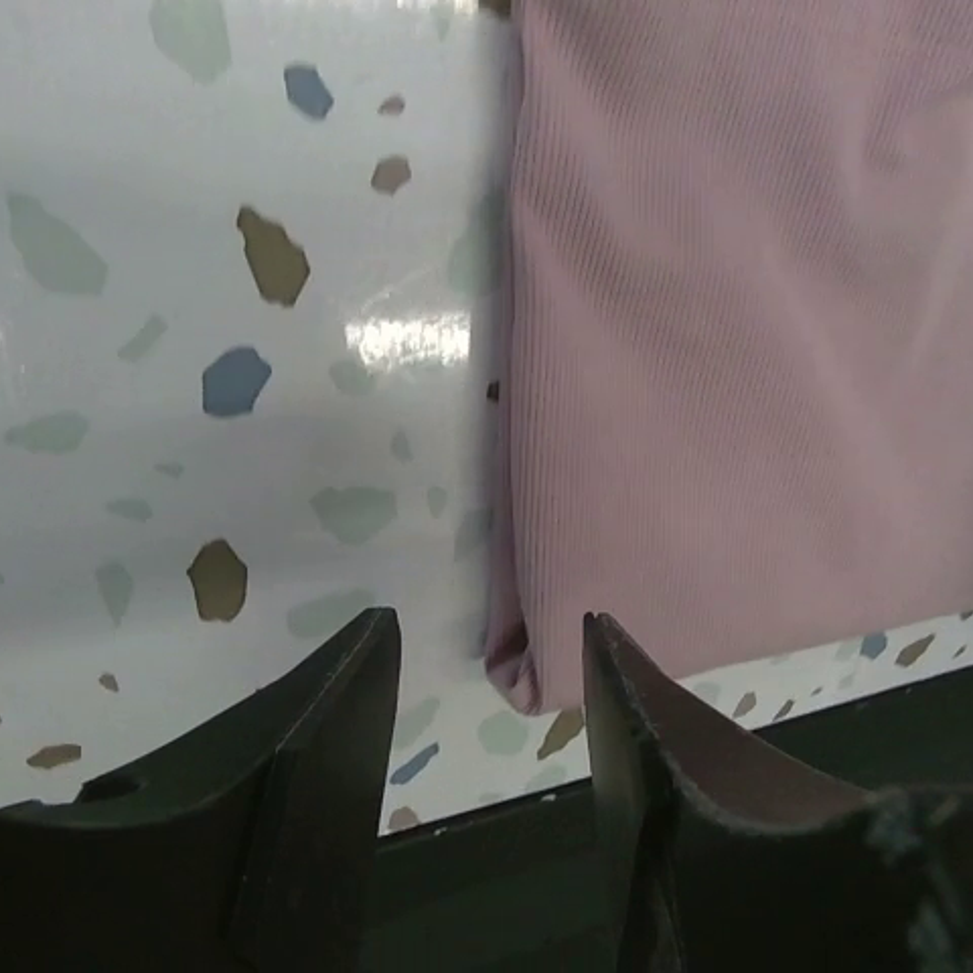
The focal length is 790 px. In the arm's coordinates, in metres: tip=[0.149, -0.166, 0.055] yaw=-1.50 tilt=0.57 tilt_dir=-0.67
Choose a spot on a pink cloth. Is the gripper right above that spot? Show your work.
Pink cloth: pixel (824, 234)
Going straight down, the gripper lands at: (414, 517)
Gap right in the image: about 0.114 m
Gap up in the image: about 0.060 m
Image right, in the arm's axes = (cos(yaw), sin(yaw)) = (cos(-1.50), sin(-1.50)) = (0.071, -0.997)
Image up, in the arm's axes = (-sin(yaw), cos(yaw)) = (0.997, 0.071)
Move = gap right * image right + gap up * image up = 0.114 * (0.071, -0.997) + 0.060 * (0.997, 0.071) = (0.068, -0.109) m
Goal = tip + move = (0.149, -0.166) + (0.068, -0.109) = (0.217, -0.275) m
Length of the move = sqrt(0.068^2 + (-0.109)^2) = 0.128 m
Lined up (within 0.02 m)? 0.128 >= 0.02, so no
